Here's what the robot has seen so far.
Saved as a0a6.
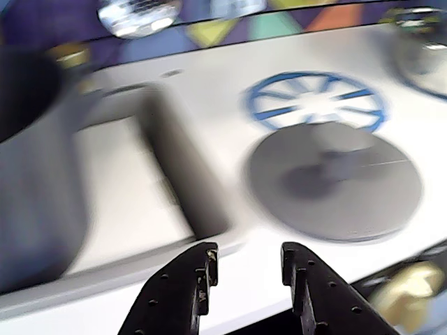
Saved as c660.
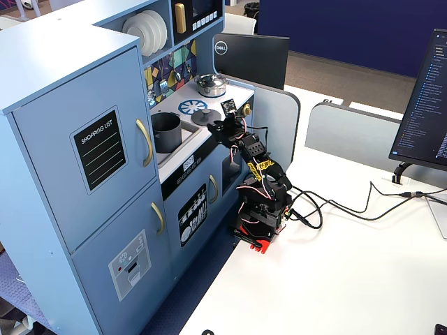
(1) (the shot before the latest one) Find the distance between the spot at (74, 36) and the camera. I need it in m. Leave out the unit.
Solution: 0.366
